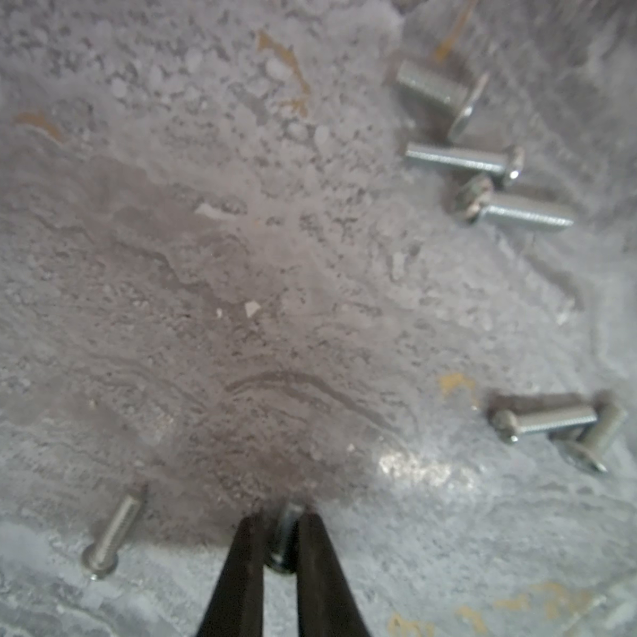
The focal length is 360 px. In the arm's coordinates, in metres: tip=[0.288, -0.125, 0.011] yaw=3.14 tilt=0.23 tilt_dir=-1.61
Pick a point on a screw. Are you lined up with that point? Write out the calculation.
Screw: at (422, 80)
Where the gripper would land: (280, 528)
Gap right in the picture ≈ 0.027 m
Gap up in the picture ≈ 0.097 m
Picture right, in the arm's axes = (cos(yaw), sin(yaw)) = (cos(3.14), sin(3.14)) = (-1.000, 0.002)
Picture up, in the arm's axes = (-sin(yaw), cos(yaw)) = (-0.002, -1.000)
Move = gap right × picture right + gap up × picture up = 0.027 × (-1.000, 0.002) + 0.097 × (-0.002, -1.000) = (-0.027, -0.097) m
Target = tip + move = (0.288, -0.125) + (-0.027, -0.097) = (0.261, -0.222) m
Length of the move = √((-0.027)² + (-0.097)²) = 0.101 m
Lined up (within 0.02 m)? 0.101 ≥ 0.02, so no
